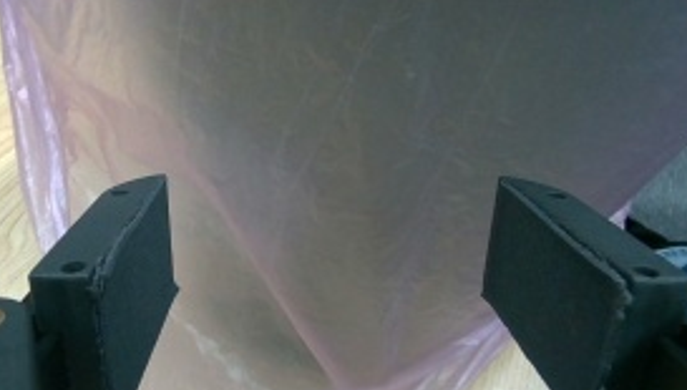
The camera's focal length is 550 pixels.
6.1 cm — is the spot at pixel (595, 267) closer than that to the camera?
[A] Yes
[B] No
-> [B]
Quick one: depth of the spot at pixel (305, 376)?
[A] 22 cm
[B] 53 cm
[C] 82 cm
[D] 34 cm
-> [A]
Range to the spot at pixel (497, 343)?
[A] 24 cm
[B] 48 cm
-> [A]
